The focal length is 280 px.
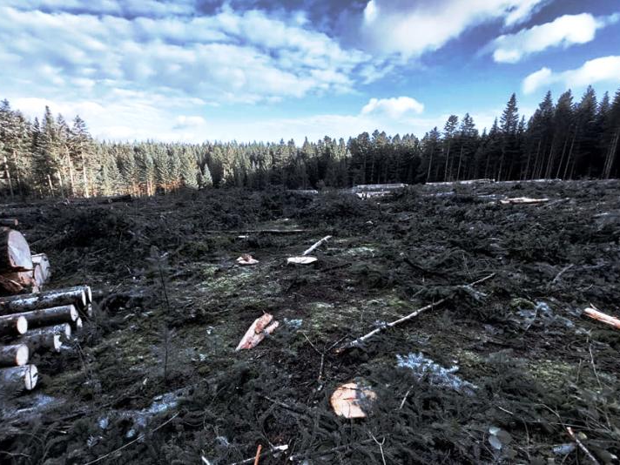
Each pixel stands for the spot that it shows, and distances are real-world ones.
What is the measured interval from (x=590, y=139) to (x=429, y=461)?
1967 inches

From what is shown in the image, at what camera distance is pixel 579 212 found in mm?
9213

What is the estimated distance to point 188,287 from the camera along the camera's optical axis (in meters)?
6.11

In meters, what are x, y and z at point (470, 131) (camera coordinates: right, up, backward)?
(25.90, 16.25, -45.39)

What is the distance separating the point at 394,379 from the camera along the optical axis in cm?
294

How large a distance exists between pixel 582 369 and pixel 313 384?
116 inches

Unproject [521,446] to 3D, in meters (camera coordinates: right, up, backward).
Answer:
(1.63, -1.65, -2.18)

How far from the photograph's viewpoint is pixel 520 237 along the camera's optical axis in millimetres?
7154

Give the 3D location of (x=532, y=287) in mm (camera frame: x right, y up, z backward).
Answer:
(3950, -985, -5013)

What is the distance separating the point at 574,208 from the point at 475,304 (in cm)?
893

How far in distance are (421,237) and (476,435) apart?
22.6 feet

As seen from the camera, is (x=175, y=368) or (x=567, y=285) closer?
(x=175, y=368)

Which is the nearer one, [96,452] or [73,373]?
[96,452]

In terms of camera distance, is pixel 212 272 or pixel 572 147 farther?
pixel 572 147

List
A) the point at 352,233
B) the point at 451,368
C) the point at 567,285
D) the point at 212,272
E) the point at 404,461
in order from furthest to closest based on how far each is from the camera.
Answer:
the point at 352,233 → the point at 212,272 → the point at 567,285 → the point at 451,368 → the point at 404,461

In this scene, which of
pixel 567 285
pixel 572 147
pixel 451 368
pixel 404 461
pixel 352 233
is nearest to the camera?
pixel 404 461

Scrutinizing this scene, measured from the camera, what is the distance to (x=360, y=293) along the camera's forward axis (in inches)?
210

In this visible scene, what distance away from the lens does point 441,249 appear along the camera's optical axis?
7.22m

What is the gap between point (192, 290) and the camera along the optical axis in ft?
19.5

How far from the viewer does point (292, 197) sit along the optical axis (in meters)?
17.8

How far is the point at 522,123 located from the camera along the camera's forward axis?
42.2m

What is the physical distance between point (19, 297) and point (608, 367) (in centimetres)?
848

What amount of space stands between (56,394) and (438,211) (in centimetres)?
1282
